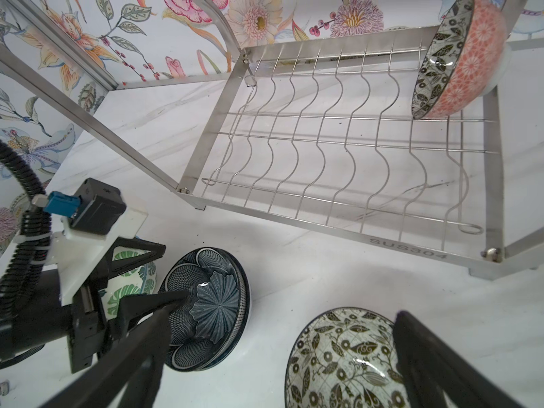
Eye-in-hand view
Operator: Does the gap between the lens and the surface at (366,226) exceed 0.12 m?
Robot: Yep.
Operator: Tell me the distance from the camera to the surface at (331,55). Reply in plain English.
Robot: Depth: 0.363 m.
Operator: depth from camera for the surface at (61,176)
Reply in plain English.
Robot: It's 0.585 m away.
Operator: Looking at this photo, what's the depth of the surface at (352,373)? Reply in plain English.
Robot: 0.222 m, roughly.
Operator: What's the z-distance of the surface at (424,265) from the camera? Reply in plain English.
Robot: I'd estimate 0.252 m.
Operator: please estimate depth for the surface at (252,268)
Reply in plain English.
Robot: That's 0.321 m.
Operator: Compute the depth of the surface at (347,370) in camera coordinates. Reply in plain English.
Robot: Around 0.224 m.
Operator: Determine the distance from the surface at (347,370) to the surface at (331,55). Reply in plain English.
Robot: Somewhere around 0.406 m.
